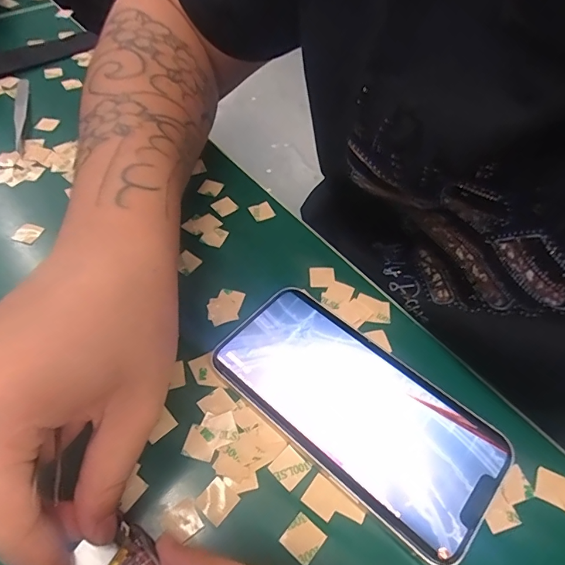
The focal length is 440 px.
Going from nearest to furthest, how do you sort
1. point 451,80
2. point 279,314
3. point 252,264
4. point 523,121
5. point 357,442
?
1. point 523,121
2. point 451,80
3. point 357,442
4. point 279,314
5. point 252,264

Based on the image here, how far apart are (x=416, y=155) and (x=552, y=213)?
0.209 ft

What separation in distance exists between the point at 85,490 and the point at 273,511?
0.080 m

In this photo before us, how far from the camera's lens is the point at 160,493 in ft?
0.647

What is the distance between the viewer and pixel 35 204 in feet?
1.011

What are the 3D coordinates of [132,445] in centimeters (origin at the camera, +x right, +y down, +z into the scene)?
(-5.9, 6.4, 17.1)

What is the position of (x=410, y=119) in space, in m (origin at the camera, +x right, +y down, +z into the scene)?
(0.061, -0.077, 0.207)

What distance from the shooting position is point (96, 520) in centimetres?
16.9

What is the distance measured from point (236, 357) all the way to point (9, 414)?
11.6 cm

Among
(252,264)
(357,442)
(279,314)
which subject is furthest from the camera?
(252,264)

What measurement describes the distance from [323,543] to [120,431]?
0.324ft

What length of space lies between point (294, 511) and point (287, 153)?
1.443m

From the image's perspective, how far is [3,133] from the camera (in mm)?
357

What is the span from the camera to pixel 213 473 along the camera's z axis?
7.98 inches

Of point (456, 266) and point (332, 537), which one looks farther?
point (456, 266)

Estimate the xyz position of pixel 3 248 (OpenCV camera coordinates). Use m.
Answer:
(-0.179, -0.022, 0.279)

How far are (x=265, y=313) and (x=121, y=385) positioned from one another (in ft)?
0.338

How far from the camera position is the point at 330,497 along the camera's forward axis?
19.9 cm

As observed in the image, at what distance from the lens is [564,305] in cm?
19.0

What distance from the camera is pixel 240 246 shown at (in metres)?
0.291

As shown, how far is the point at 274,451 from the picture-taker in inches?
8.24

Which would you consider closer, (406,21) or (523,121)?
(523,121)

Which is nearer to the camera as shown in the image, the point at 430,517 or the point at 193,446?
the point at 430,517
